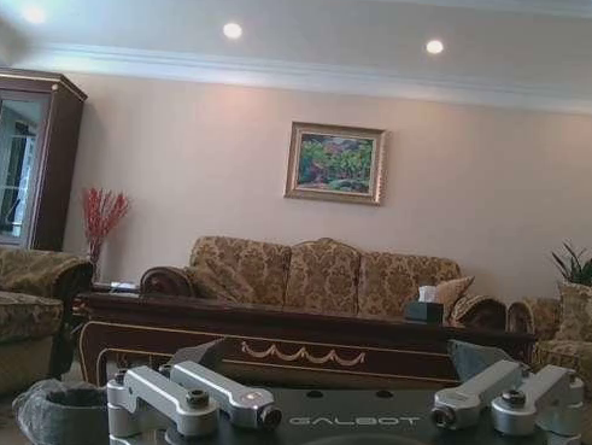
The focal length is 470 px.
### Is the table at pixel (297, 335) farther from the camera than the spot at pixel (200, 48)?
no

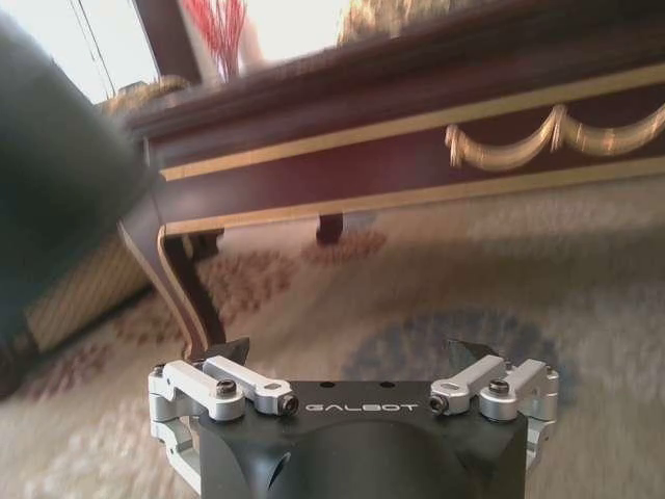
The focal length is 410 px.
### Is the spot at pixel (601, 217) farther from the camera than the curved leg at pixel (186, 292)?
yes

